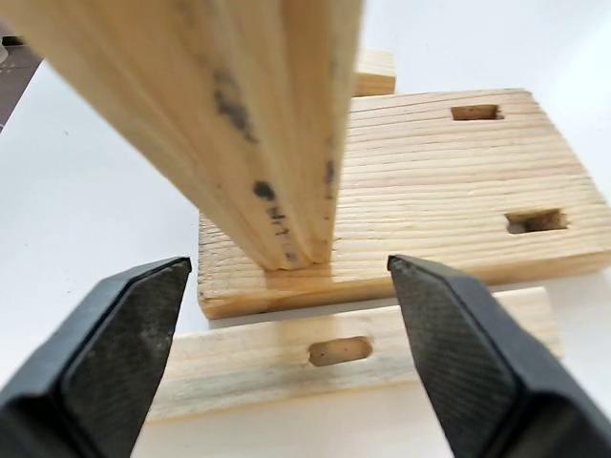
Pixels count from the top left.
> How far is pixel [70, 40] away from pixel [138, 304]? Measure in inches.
roughly 2.1 in
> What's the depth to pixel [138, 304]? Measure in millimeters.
roughly 71 mm
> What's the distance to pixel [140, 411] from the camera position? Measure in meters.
roughly 0.070 m
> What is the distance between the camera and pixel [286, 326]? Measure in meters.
roughly 0.126 m
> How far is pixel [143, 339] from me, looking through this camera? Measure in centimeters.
roughly 7.2 cm
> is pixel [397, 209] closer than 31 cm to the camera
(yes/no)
yes
